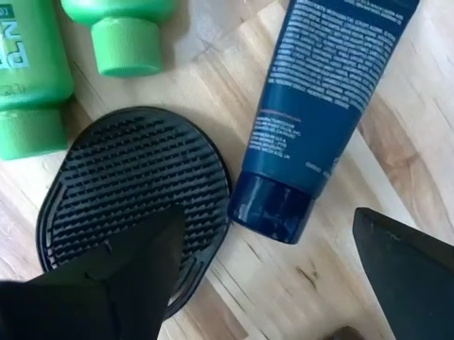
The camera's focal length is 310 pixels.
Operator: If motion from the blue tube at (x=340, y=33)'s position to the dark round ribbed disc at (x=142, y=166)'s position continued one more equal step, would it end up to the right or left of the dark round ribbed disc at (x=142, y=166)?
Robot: Left.
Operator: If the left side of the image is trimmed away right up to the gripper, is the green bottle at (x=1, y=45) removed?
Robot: Yes.
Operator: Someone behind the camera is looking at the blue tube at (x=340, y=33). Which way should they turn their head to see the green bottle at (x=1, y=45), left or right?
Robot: Left.
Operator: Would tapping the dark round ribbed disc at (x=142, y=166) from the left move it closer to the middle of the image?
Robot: Yes.
